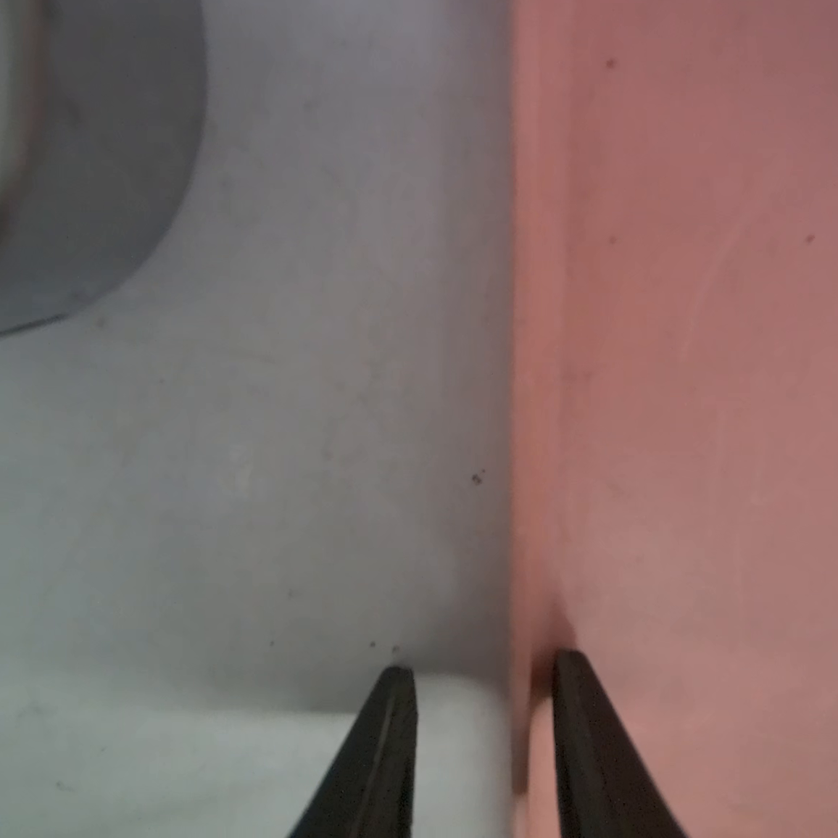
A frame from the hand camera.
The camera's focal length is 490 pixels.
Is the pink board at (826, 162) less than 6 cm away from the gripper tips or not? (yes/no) No.
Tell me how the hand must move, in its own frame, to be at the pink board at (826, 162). Right by 5.5 cm / up by 8.5 cm / forward by 1.6 cm.
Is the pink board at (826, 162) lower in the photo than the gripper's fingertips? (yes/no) No.
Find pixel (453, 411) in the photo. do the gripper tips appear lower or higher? Lower.
